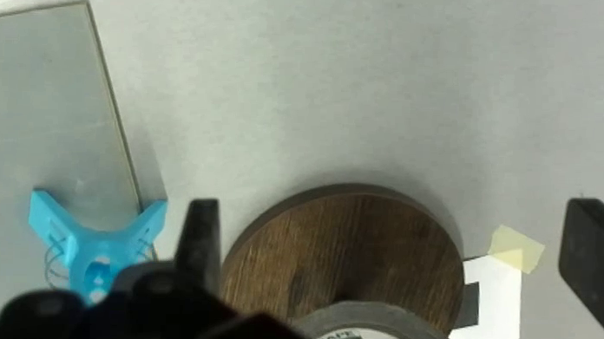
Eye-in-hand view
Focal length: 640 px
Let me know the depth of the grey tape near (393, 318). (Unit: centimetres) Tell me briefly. Relative to the camera, the grey tape near (393, 318) sits at a depth of 27.9 cm.
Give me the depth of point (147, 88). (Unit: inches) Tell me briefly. Point (147, 88) appears at a camera distance of 13.9 in.
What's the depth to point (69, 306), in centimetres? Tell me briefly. The camera sees point (69, 306) at a depth of 10.8 cm.
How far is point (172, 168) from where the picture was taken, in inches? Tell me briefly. Point (172, 168) sits 15.0 in from the camera.
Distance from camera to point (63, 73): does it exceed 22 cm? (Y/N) Y
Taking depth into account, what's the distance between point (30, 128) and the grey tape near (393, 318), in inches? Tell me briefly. The distance of point (30, 128) from the grey tape near (393, 318) is about 8.7 in.
